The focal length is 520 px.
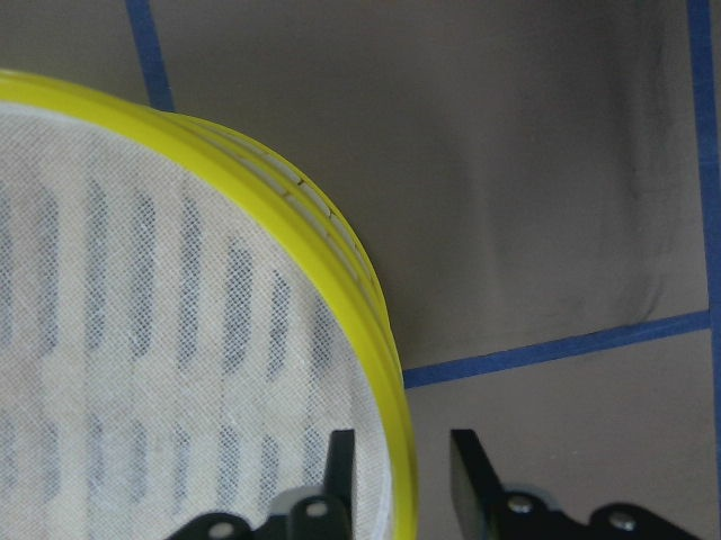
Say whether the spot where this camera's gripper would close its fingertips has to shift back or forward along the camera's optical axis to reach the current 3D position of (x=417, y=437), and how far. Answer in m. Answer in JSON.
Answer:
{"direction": "forward", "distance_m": 0.102}

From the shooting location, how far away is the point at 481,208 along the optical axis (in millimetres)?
241

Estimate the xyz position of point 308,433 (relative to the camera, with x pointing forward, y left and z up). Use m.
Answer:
(0.164, 0.019, -0.053)

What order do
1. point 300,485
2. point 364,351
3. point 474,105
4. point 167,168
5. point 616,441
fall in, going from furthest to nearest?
point 616,441 → point 474,105 → point 300,485 → point 167,168 → point 364,351

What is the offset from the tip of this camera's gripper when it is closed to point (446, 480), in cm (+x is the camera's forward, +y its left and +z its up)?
(10.8, -3.0, -5.0)

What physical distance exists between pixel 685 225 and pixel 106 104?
0.248m

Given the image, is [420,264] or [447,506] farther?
[447,506]

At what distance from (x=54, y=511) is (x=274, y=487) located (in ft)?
0.235

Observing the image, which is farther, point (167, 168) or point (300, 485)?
point (300, 485)

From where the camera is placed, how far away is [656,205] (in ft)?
0.802

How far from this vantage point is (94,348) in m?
0.157

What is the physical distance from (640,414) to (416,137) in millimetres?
181

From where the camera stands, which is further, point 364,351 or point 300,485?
point 300,485

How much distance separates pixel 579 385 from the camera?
0.855 feet

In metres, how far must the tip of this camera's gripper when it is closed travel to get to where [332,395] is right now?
0.029

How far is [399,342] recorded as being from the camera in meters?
0.252

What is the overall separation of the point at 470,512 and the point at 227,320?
86 millimetres

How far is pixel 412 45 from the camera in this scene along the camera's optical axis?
226 mm

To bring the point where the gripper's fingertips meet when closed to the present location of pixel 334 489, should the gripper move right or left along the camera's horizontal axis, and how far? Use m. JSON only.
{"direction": "left", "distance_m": 0.019}

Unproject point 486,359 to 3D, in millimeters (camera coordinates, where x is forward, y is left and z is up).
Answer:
(255, -58, -46)

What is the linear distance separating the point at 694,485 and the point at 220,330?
0.266m

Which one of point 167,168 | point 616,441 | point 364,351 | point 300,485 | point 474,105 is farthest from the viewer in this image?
point 616,441

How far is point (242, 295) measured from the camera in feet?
0.510

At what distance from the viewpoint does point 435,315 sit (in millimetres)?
250

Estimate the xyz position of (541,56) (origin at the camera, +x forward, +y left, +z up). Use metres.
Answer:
(0.229, -0.077, 0.093)

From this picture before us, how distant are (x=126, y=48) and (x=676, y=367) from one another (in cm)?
29.8

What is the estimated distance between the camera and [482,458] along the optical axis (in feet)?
0.447
